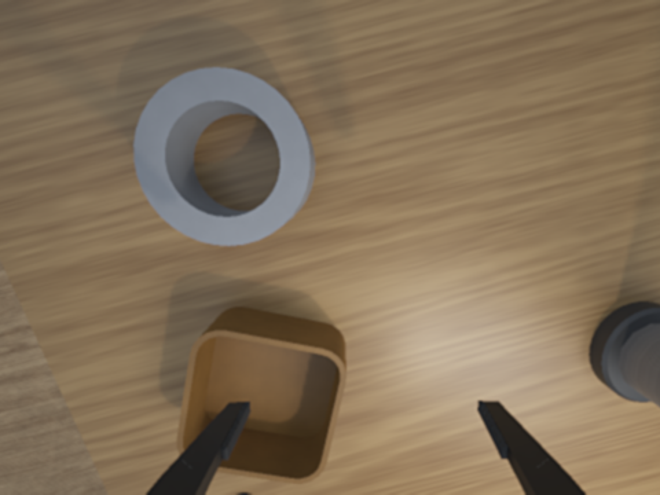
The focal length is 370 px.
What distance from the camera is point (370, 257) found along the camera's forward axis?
1.011ft

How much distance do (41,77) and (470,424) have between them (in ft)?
1.50

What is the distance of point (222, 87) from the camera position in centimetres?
24.2

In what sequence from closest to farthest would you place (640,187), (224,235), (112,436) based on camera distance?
(224,235)
(640,187)
(112,436)

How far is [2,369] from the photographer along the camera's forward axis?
1.39 m

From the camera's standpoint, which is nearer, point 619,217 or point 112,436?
point 619,217

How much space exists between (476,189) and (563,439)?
258 mm

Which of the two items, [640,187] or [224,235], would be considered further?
[640,187]

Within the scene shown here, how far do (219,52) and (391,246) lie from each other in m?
0.20

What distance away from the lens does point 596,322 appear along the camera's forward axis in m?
0.31

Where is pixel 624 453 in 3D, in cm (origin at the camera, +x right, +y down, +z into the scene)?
(28.9, 20.1, 33.5)

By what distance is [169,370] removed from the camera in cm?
33.3

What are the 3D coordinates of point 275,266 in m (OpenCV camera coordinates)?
(-0.045, 0.016, 0.312)

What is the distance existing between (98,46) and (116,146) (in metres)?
0.07

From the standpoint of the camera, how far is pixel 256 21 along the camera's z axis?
0.28 metres

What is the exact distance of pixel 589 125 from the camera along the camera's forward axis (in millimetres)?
282

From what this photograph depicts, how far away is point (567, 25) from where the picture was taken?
269 mm

